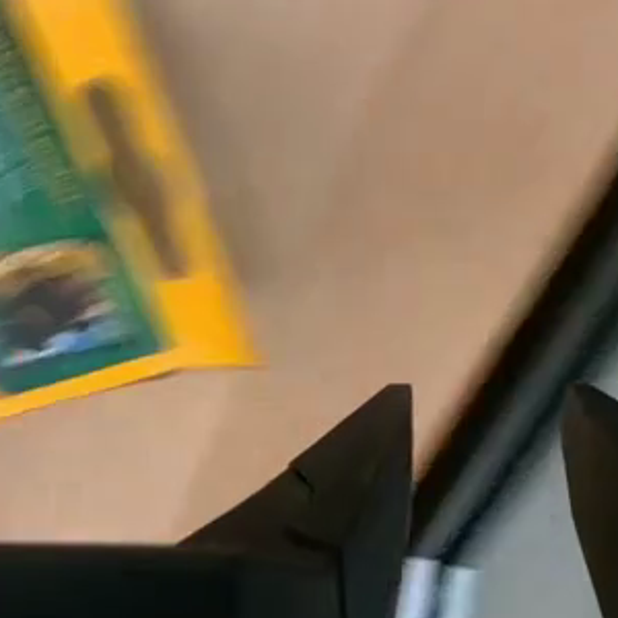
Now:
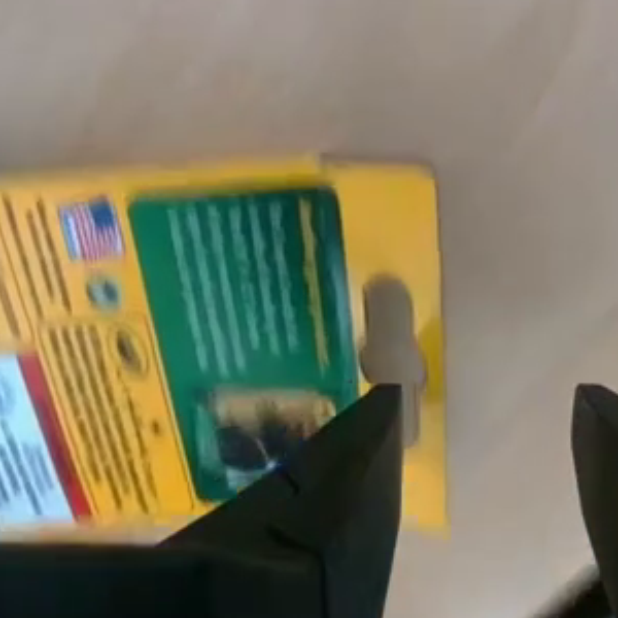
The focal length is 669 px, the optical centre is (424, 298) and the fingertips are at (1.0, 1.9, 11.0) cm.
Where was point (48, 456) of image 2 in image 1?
out of view
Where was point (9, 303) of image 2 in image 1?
out of view
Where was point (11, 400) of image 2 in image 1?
out of view
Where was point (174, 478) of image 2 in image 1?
out of view
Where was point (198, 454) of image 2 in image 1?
out of view
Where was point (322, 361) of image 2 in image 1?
[71, 201]
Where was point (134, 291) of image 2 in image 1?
out of view
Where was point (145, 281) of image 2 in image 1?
out of view
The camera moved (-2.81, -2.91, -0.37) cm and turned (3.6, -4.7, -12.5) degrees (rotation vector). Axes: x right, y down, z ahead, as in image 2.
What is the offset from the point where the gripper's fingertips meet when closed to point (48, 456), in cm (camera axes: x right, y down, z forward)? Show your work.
Match in image 1: out of view, so can't triangulate
Depth ≈ 12.1 cm
Right of the camera = (x − centre x) × depth ÷ focal length = (48 − 424) × 12.1 ÷ 669 = -6.8 cm
Down from the camera = (y − centre y) × depth ÷ focal length = (456 − 298) × 12.1 ÷ 669 = 2.9 cm
From the fingertips = (right, down, depth) − fingertips = (-6.8, 2.9, 12.1) − (1.0, 1.9, 11.0) = (-7.8, 1.0, 1.1) cm
Would the fingertips close on that exact spot? no
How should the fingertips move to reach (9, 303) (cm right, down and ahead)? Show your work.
Match in image 1: out of view, so can't triangulate
Depth ≈ 10.9 cm
Right of the camera = (x − centre x) × depth ÷ focal length = (9 − 424) × 10.9 ÷ 669 = -6.8 cm
Down from the camera = (y − centre y) × depth ÷ focal length = (303 − 298) × 10.9 ÷ 669 = 0.1 cm
From the fingertips = (right, down, depth) − fingertips = (-6.8, 0.1, 10.9) − (1.0, 1.9, 11.0) = (-7.8, -1.8, -0.1) cm
Would the fingertips close on that exact spot? no
